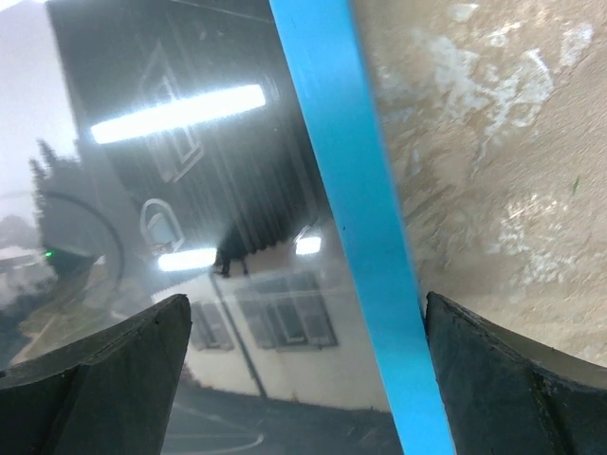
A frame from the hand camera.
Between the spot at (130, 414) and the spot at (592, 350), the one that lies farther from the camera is the spot at (592, 350).
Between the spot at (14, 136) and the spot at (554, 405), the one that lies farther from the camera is the spot at (14, 136).
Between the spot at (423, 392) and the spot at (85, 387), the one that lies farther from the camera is the spot at (423, 392).
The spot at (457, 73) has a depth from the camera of 0.122 metres.
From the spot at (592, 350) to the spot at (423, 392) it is 0.067 metres.
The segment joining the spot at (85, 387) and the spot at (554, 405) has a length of 0.085 metres.
